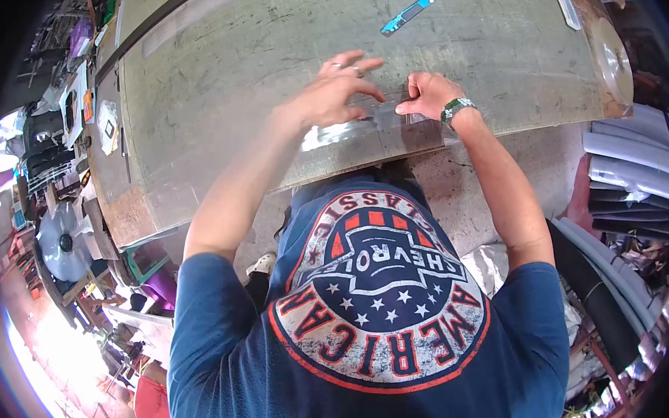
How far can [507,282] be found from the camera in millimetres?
235

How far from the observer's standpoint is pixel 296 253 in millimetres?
317

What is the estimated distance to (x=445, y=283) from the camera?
0.205 meters

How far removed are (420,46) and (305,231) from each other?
40.9cm

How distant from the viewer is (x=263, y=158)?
279mm

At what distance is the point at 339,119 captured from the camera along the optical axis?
311 millimetres

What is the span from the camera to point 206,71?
37.6 centimetres

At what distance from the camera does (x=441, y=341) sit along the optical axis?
0.143 metres

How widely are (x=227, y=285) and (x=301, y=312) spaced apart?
0.377 feet

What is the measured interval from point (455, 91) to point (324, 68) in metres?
0.210

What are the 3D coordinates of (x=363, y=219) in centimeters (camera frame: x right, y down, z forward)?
(3.5, 1.3, 27.4)

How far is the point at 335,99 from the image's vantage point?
288 mm

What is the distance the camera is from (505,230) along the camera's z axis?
10.49 inches

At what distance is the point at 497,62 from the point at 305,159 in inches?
18.99

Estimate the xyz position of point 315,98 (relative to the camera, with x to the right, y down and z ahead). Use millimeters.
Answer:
(-27, -145, 280)

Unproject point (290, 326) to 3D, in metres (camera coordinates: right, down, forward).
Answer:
(-0.040, 0.103, 0.181)

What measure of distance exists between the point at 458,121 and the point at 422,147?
138mm
